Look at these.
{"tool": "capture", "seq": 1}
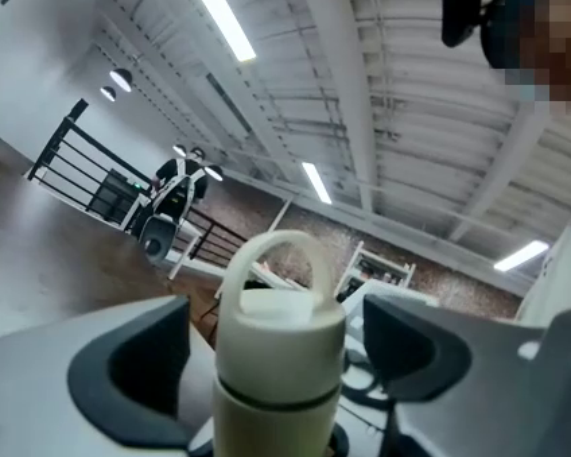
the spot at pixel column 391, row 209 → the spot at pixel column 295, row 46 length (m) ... 3.06
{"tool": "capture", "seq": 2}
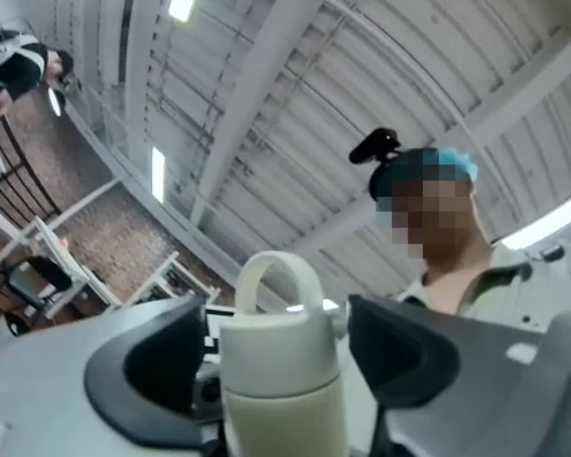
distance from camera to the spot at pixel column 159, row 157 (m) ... 2.11
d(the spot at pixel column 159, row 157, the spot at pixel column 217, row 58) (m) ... 1.33
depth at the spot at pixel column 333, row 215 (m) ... 2.33
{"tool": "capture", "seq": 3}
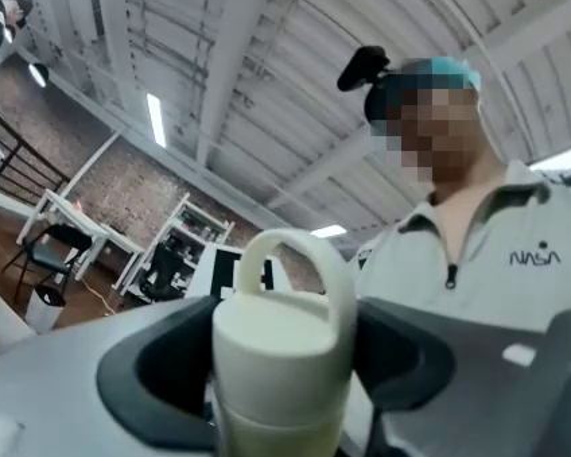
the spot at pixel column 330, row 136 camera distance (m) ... 2.09
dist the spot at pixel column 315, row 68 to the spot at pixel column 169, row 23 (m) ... 1.70
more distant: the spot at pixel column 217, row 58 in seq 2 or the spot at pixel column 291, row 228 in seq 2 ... spot at pixel column 291, row 228 in seq 2
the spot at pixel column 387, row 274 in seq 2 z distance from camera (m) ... 2.61
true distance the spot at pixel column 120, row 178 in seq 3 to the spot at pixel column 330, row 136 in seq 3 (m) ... 3.63
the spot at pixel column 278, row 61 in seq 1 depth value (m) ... 1.81
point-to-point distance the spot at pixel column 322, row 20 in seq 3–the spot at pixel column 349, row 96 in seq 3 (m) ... 0.69
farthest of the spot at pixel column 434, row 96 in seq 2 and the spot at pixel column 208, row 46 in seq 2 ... spot at pixel column 208, row 46 in seq 2
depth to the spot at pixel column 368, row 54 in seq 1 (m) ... 1.30
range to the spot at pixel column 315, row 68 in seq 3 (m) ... 1.43
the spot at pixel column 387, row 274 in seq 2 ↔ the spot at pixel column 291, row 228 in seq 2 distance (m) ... 1.44
